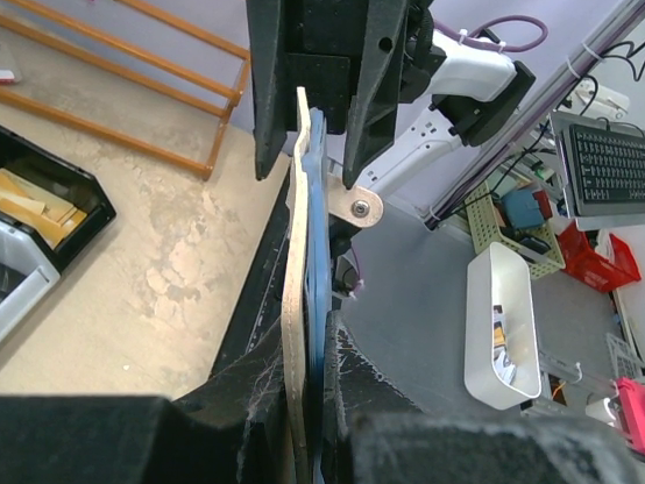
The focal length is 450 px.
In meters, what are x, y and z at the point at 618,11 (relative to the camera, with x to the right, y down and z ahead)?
(0.460, -0.359, 0.679)

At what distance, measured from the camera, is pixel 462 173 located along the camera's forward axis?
946mm

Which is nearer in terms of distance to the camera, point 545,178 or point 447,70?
point 447,70

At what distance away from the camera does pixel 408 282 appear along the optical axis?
87.2 centimetres

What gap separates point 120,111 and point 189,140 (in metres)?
0.122

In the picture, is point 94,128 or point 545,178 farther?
point 545,178

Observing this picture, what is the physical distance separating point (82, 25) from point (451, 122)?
0.534 m

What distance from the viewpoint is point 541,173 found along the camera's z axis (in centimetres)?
144.9

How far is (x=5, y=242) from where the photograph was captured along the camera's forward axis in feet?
1.698

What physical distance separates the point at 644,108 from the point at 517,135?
217.2 centimetres

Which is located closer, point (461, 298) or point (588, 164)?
point (588, 164)

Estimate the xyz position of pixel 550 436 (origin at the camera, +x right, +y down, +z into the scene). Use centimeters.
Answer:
(1.6, 1.4, 3.1)

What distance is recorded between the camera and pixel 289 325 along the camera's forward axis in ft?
0.306

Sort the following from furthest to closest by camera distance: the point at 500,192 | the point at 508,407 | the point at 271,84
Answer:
the point at 500,192
the point at 271,84
the point at 508,407

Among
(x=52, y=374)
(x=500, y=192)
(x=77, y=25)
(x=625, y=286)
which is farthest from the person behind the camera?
(x=625, y=286)

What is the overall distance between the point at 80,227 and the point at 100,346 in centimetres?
15.4

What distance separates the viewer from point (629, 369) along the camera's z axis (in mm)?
2648

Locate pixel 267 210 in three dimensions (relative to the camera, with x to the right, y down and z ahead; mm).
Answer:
(-99, -58, 824)

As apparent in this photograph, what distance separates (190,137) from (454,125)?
482mm

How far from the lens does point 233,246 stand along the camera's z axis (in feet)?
2.432

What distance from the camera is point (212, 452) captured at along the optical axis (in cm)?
4.4

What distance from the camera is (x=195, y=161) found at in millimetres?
811

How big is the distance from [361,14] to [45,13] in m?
0.582
